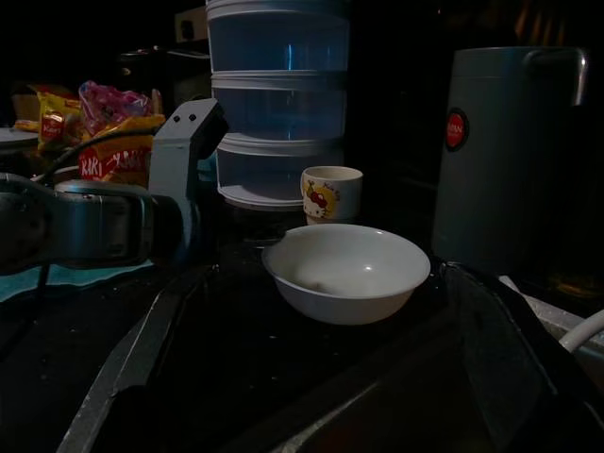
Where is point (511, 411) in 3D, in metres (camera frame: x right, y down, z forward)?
(0.040, 0.037, 0.071)

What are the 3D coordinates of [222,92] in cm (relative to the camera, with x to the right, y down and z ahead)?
(-13.4, -20.6, 62.4)

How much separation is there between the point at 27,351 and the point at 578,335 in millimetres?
404

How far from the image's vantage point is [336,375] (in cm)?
29.7

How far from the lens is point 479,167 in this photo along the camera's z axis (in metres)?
0.407

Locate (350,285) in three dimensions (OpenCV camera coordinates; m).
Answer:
(0.049, 0.070, 0.387)

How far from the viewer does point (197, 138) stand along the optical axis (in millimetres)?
300

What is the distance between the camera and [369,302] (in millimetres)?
293

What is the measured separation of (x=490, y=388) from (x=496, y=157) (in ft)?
1.210

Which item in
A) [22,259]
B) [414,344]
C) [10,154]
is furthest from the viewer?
[10,154]

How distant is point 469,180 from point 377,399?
0.822 ft

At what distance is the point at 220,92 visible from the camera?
624mm

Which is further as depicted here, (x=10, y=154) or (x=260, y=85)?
(x=10, y=154)

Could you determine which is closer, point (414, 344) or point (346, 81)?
point (414, 344)

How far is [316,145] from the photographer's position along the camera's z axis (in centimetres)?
59.9

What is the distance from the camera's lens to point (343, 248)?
415 mm

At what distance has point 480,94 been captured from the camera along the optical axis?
15.29 inches

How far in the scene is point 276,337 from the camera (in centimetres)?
32.7

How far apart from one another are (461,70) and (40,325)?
473mm

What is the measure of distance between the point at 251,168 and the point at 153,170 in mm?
366

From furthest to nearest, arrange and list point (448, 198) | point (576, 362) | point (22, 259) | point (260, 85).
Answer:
point (260, 85)
point (448, 198)
point (22, 259)
point (576, 362)

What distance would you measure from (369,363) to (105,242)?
0.227 meters

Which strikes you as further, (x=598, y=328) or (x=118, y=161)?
(x=118, y=161)
